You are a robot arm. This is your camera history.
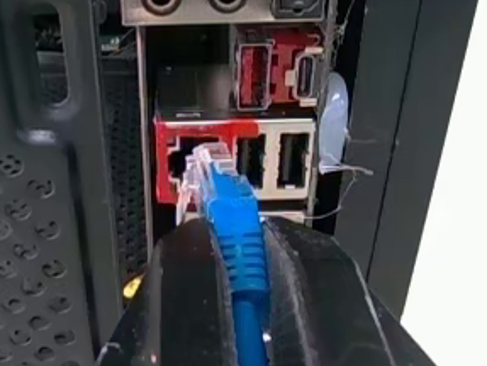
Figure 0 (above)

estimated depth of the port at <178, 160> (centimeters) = 13.2
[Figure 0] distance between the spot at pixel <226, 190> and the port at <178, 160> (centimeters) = 3.1
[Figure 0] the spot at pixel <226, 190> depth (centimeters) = 10.4
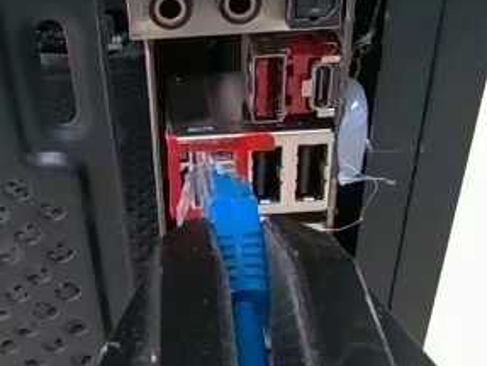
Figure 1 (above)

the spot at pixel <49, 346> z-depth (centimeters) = 14.6
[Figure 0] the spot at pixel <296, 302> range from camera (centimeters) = 7.4
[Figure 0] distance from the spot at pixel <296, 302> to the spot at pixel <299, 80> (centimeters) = 6.2
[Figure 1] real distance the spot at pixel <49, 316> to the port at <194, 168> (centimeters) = 4.8
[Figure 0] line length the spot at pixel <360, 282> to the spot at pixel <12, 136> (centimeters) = 7.4
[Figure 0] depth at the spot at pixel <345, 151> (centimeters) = 13.6
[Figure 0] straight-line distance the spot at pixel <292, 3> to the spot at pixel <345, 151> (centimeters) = 3.3
